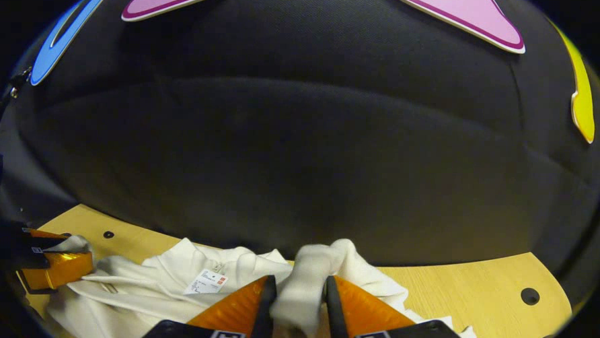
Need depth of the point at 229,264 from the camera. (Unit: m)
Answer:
0.241 meters
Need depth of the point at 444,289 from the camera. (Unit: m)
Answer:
0.199 meters
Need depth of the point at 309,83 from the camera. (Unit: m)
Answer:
0.138 meters
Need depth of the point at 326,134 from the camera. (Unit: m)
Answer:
0.158 meters
